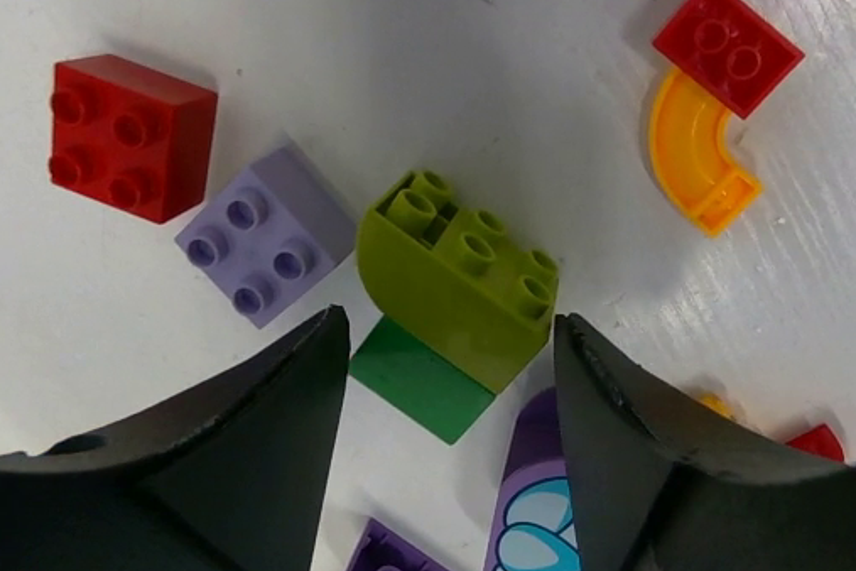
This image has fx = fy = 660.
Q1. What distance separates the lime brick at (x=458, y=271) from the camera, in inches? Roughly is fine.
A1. 5 inches, roughly.

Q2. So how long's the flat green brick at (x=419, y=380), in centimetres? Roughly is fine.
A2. It comes to about 3 centimetres.

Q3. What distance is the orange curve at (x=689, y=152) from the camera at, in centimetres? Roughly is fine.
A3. About 14 centimetres from the camera.

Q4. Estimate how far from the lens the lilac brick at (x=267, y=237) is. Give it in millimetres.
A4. Looks like 158 millimetres.

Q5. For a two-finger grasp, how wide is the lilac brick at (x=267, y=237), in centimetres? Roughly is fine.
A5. 4 centimetres

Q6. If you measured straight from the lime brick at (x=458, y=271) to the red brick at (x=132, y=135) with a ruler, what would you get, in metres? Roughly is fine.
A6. It's about 0.09 metres.

